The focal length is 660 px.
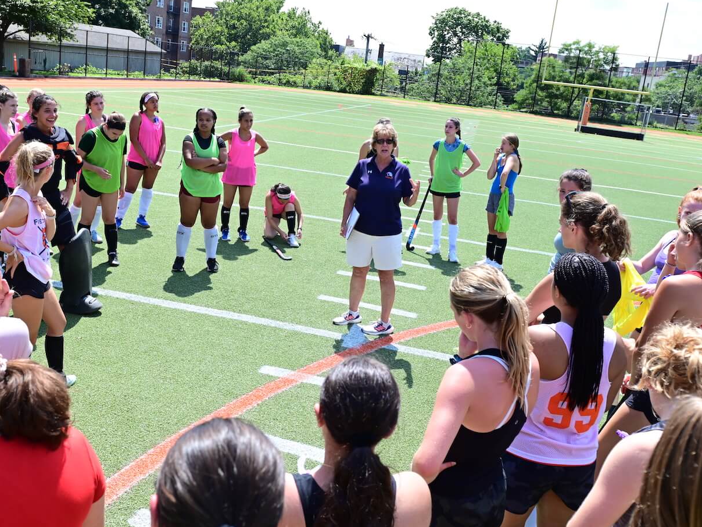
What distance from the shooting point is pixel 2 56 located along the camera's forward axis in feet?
132

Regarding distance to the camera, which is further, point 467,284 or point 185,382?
point 185,382

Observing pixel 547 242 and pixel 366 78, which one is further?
pixel 366 78

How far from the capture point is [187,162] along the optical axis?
7816mm

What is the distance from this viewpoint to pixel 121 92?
102ft

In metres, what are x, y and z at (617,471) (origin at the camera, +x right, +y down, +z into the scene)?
(0.89, 0.69, 2.30)

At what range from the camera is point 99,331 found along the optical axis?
6074 millimetres

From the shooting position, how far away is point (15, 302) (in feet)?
15.0

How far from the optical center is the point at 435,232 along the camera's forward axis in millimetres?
9929

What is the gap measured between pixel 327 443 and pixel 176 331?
450 centimetres

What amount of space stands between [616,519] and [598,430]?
1229mm

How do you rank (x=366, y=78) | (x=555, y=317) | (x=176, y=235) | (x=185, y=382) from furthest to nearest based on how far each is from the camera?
(x=366, y=78)
(x=176, y=235)
(x=185, y=382)
(x=555, y=317)

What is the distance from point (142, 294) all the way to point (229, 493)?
5.97 m

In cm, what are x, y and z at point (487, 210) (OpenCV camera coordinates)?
(184, -72, 900)

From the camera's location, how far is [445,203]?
14.6m

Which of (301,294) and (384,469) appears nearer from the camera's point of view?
(384,469)

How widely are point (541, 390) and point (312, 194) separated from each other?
33.5ft

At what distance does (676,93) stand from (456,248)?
180 feet

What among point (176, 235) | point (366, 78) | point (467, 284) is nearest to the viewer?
point (467, 284)

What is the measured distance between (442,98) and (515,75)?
7.02 m

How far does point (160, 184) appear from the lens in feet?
41.0

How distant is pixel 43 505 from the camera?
181cm

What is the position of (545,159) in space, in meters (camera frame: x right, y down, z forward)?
(6.57, -3.54, 22.66)
